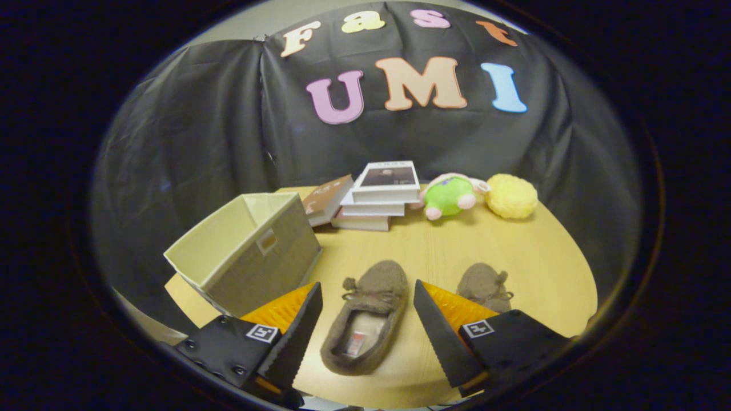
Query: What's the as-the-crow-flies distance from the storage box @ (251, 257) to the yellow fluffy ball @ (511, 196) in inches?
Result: roughly 23.1 in
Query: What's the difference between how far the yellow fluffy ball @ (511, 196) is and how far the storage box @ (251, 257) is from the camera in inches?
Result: roughly 7.2 in
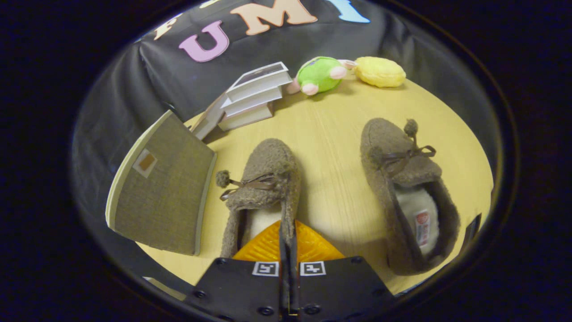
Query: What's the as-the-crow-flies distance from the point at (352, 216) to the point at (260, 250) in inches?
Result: roughly 5.3 in
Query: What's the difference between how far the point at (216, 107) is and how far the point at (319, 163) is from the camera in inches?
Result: roughly 4.3 in
